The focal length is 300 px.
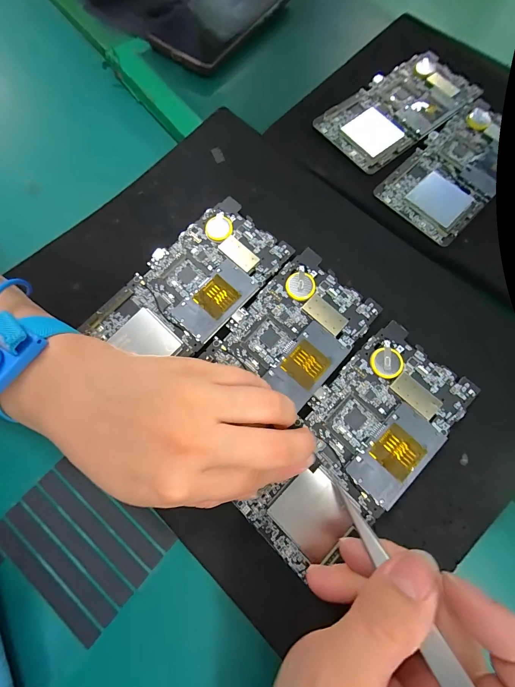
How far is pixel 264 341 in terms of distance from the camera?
20.5cm

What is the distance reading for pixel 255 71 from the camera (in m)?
0.314

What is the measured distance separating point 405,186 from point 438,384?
0.160 metres

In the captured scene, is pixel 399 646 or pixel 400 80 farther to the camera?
pixel 400 80

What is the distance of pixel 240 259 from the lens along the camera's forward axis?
217 mm

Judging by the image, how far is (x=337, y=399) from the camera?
0.644ft

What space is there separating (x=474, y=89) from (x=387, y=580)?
388 millimetres

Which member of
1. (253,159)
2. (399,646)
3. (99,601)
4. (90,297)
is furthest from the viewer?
(253,159)

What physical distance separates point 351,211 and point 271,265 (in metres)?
0.079

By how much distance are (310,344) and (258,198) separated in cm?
12.3

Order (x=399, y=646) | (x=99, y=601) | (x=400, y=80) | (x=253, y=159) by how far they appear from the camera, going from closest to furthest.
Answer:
(x=399, y=646) < (x=99, y=601) < (x=253, y=159) < (x=400, y=80)

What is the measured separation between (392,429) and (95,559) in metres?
0.200

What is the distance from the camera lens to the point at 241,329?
20.6cm

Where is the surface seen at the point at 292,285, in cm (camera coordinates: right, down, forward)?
(2.4, -4.0, 20.8)

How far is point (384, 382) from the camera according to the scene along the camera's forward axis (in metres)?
0.196

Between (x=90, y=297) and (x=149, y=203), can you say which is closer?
(x=90, y=297)

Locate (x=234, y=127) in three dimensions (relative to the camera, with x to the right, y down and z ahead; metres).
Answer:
(-0.019, -0.180, 0.251)

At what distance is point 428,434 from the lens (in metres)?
0.184

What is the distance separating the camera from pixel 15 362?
14.4 cm

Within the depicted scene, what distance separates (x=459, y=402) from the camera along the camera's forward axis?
0.189 m

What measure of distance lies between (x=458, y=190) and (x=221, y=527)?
30.4 centimetres

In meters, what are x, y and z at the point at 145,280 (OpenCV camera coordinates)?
(-0.082, -0.046, 0.219)
